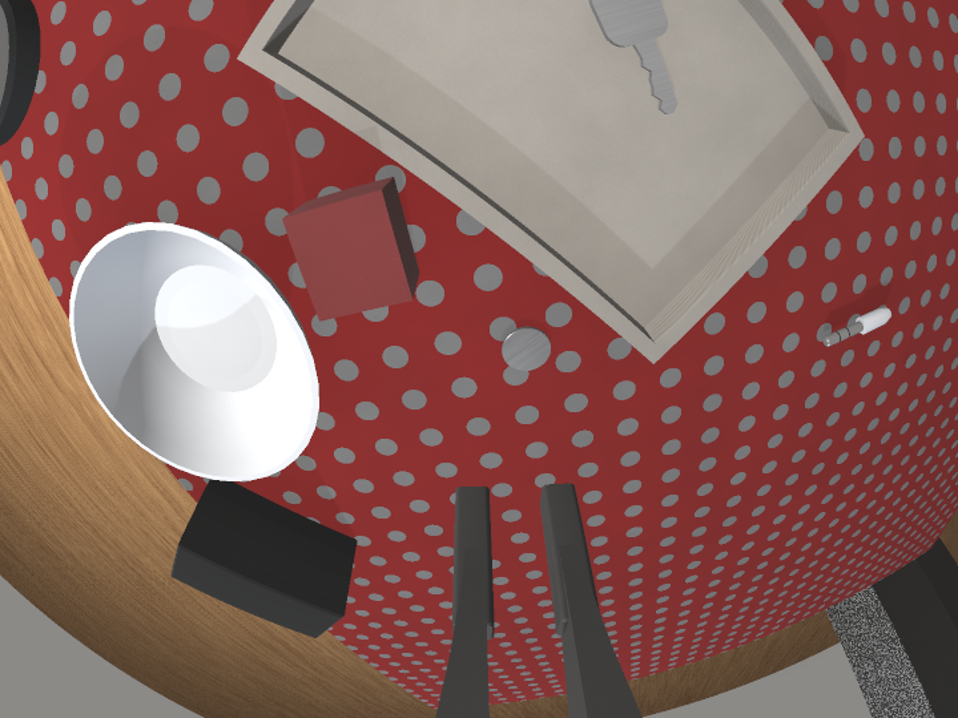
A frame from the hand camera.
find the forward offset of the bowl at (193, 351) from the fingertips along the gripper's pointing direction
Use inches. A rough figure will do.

4 inches

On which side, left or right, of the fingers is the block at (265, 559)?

Left

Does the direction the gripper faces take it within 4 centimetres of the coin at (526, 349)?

Yes

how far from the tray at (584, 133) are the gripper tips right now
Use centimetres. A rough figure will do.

13 centimetres

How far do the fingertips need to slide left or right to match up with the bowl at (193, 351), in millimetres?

151 millimetres to the left

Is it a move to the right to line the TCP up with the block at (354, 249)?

No

